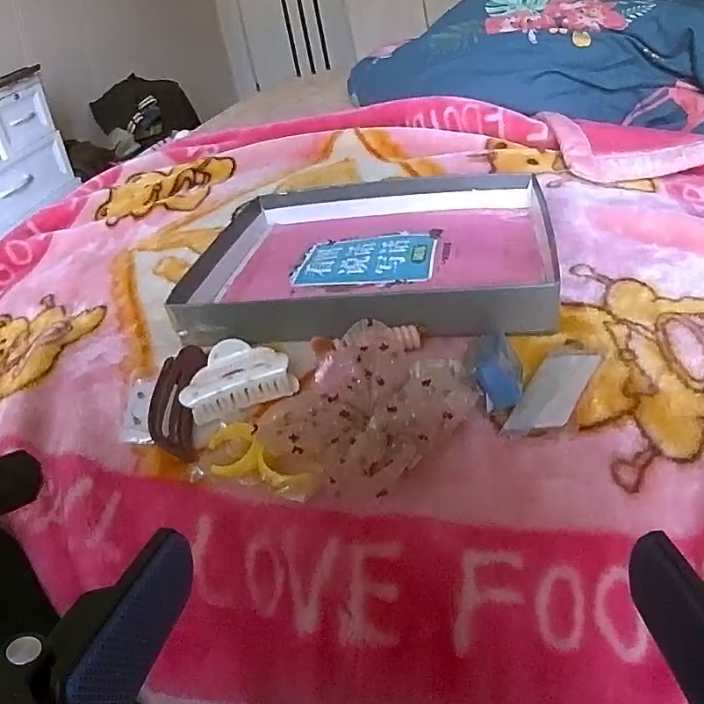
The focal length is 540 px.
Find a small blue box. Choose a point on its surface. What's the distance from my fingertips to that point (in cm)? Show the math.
Where the fingertips would meet: pixel (416, 535), depth ≈ 12.9 cm
Small blue box: pixel (498, 377), depth ≈ 30.1 cm
Forward = object depth - fingertip depth = 30.1 - 12.9 = 17.2 cm
Right of the fingertips ≈ 4.7 cm
Down from the fingertips ≈ -4.2 cm
Straight-line distance = √(forward² + right² + down²) = √(17.2² + 4.7² + (-4.2)²) = 18.3 cm
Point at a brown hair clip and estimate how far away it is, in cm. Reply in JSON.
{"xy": [171, 407], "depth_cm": 32.3}
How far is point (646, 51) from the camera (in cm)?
59.8
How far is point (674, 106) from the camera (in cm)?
63.6
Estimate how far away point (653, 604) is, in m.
0.10
